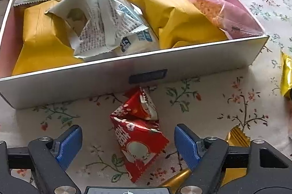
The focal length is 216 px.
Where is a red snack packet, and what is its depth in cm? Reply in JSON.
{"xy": [138, 136], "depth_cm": 13.9}
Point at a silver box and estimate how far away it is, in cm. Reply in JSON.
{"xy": [82, 77], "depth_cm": 15.9}
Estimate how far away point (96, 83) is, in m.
0.170
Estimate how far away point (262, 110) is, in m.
0.180
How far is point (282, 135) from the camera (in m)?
0.164
